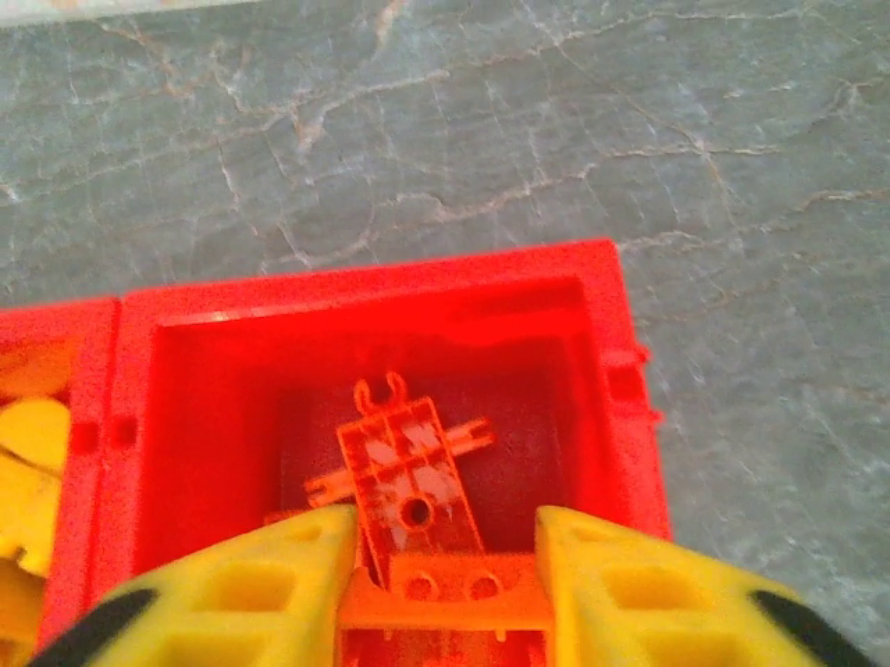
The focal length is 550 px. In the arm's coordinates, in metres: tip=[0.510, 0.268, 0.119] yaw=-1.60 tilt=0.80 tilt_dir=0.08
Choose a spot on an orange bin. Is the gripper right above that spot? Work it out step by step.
Orange bin: pixel (620, 377)
Spot straight below the gripper: (481, 528)
Error right in the picture ~ 0.034 m
Error up in the picture ~ 0.032 m
Picture right, in the arm's axes = (cos(yaw), sin(yaw)) = (cos(-1.60), sin(-1.60)) = (-0.029, -1.000)
Picture up, in the arm's axes = (-sin(yaw), cos(yaw)) = (1.000, -0.029)
Move = error right * picture right + error up * picture up = 0.034 * (-0.029, -1.000) + 0.032 * (1.000, -0.029) = (0.031, -0.035) m
Target = tip + move = (0.510, 0.268) + (0.031, -0.035) = (0.541, 0.233) m
Length of the move = sqrt(0.031**2 + (-0.035)**2) = 0.047 m
Lined up (within 0.02 m)? 0.047 >= 0.02, so no
